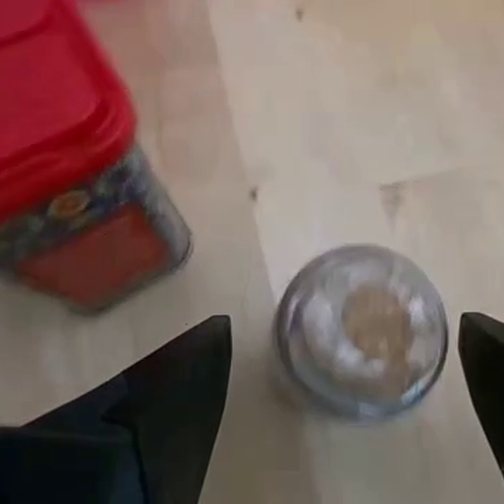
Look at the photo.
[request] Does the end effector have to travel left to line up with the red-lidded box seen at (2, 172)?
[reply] Yes
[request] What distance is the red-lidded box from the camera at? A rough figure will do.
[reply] 0.07 metres
